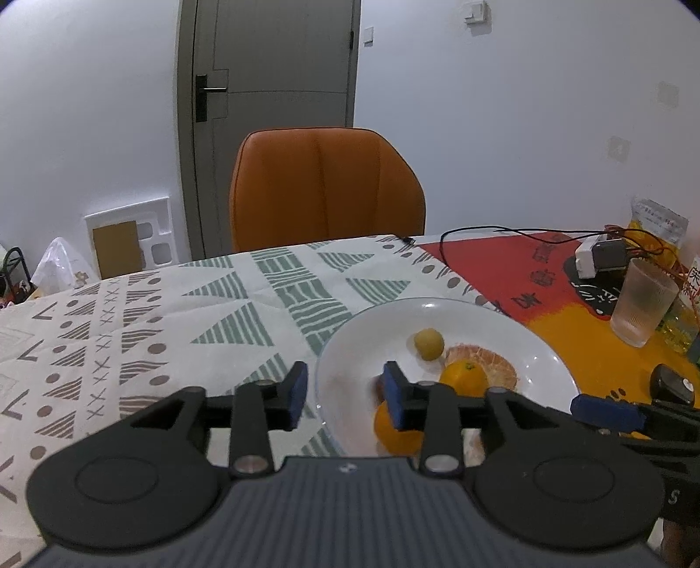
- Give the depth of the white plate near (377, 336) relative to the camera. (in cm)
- 27.8 cm
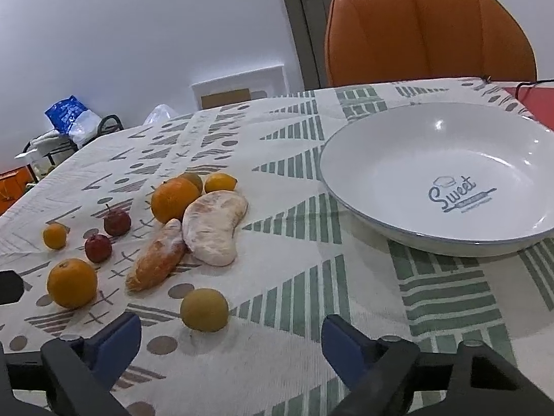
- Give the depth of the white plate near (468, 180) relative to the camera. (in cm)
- 25.8 cm
